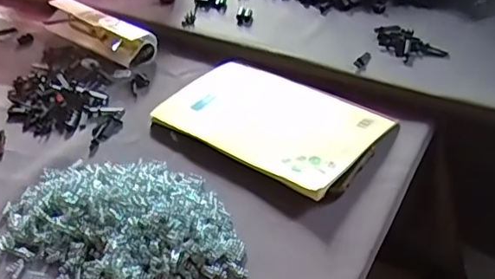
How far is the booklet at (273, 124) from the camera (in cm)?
53.1
